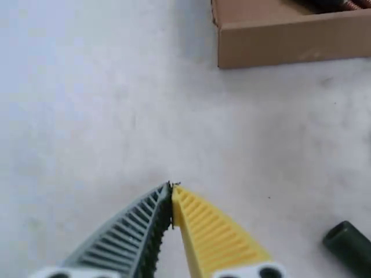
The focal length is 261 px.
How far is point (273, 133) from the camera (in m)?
0.17
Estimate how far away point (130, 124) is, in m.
0.18
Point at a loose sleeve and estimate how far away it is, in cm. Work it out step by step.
Position in the image: (350, 246)
Edge pixels: (341, 262), (366, 237)
Size in pixels = √((366 − 341)² + (262 − 237)²) = 35 px
Actual size ≈ 1.8 cm
Depth = focal length × actual size ÷ size in pixels = 261 × 1.8 ÷ 35 = 13.4 cm
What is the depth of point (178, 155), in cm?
17.1
